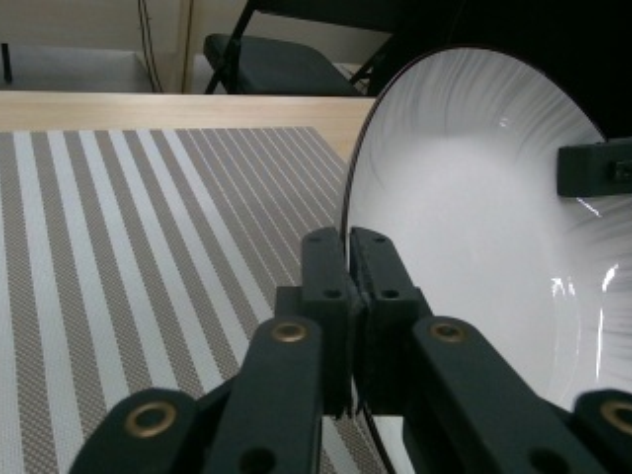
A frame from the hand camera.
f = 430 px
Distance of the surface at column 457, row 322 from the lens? Estimated at 73 millimeters.
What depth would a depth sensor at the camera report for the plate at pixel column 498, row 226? It's roughly 199 millimeters from the lens.
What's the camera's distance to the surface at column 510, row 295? Looks like 192 millimeters.
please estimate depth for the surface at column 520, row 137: About 202 millimeters.
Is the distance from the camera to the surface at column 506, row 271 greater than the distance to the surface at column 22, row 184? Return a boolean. False
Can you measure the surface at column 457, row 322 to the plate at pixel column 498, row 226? That's roughly 141 millimeters.
